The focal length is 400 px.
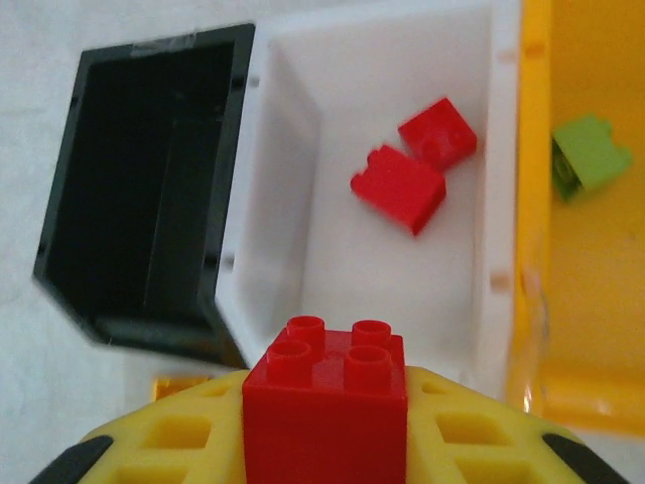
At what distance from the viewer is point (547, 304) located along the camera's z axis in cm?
13.2

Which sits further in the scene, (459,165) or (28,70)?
(28,70)

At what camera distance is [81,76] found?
23.6cm

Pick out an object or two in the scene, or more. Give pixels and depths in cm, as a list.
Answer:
- white bin (333, 272): 24.2 cm
- orange bin (564, 303): 19.6 cm
- red brick (325, 388): 6.5 cm
- black bin (141, 201): 27.8 cm

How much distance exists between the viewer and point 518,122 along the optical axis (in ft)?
0.488

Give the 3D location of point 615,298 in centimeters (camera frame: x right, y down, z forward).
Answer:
(14.4, 2.7, 19.0)

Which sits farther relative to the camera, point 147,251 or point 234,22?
point 234,22

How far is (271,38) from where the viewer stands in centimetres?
19.4

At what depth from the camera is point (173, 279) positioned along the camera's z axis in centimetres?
27.9

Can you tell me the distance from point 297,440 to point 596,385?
0.142 metres

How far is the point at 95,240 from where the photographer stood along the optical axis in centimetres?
24.5

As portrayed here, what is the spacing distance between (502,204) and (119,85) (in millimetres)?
239

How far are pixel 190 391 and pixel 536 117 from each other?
5.76 inches

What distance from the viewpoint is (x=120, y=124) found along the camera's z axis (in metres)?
0.258

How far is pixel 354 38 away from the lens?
0.189 metres

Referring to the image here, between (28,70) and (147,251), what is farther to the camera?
(28,70)

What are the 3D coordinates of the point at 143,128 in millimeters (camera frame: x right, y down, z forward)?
(-122, -80, 275)
